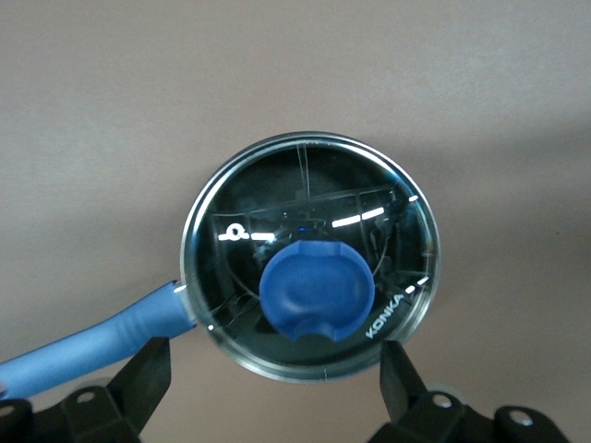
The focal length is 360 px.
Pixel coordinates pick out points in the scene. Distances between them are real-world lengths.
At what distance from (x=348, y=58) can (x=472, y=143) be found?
12.9 cm

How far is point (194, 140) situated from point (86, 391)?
0.767 feet

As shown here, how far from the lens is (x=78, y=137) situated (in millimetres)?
302

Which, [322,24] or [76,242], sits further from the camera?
[76,242]

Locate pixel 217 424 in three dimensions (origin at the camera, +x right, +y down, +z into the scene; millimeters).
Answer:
(-82, 201, 359)

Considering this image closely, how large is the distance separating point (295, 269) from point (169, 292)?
111 mm

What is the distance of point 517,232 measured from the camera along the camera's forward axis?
324 mm

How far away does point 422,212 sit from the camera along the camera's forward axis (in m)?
0.250

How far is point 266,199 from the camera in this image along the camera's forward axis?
9.82 inches

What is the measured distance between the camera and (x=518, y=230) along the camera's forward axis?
0.324 metres

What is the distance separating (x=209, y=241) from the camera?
0.789 feet

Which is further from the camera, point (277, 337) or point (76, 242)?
point (76, 242)

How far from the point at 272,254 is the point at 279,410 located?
0.674 ft

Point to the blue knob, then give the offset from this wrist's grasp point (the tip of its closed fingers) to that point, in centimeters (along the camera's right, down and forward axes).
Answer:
[316, 293], offset (2.0, -2.6, 2.9)

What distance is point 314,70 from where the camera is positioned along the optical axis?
0.968 feet

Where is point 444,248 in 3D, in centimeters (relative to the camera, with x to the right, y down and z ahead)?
(13.3, 2.1, 32.6)

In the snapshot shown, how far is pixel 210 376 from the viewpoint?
1.144 ft

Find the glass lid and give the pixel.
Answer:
[308,254]

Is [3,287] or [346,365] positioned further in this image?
[3,287]
